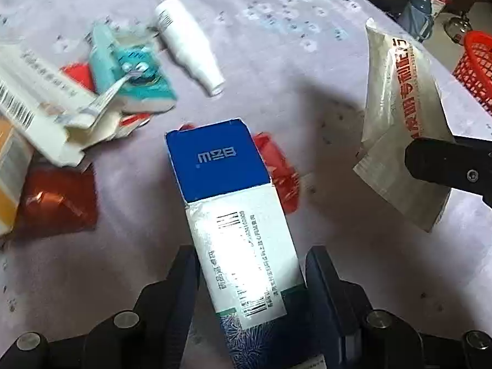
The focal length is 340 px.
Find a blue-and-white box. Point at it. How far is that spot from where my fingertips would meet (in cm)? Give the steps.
Where the fingertips would meet: pixel (253, 256), depth: about 13.1 cm
Blue-and-white box: pixel (242, 236), depth: about 11.5 cm
Ahead = object depth - fingertip depth = 11.5 - 13.1 = -1.6 cm
Right of the fingertips: about -0.4 cm
Down from the fingertips: about -1.1 cm
Distance = sqrt(ahead^2 + right^2 + down^2) = sqrt((-1.6)^2 + (-0.4)^2 + (-1.1)^2) = 2.0 cm
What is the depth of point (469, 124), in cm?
28.9
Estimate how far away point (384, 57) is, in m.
0.178
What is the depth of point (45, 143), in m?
0.144
